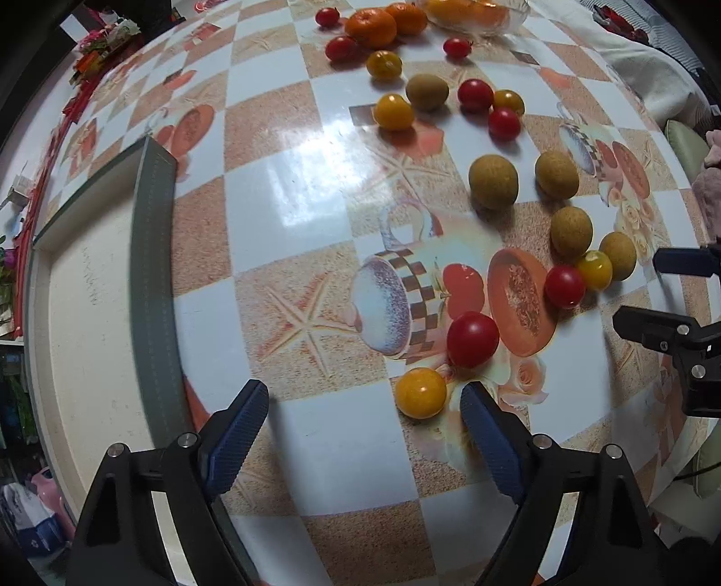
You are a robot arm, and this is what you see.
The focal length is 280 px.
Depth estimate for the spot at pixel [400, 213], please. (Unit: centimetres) Maybe 12.9 cm.
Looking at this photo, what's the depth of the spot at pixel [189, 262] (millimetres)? It's about 134 mm away.
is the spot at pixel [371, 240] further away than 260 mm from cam nope
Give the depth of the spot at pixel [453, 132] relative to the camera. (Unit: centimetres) It's 13.3 cm away.
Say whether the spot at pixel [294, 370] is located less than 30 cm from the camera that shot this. yep
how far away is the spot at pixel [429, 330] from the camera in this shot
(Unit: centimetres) Maybe 12.3 cm.
